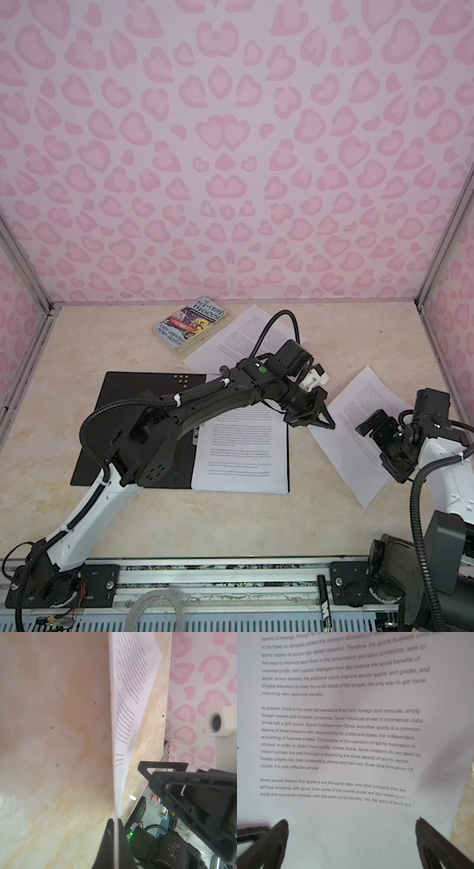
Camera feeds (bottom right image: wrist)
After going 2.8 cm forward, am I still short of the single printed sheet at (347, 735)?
Yes.
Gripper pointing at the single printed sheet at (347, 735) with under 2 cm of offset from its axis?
No.
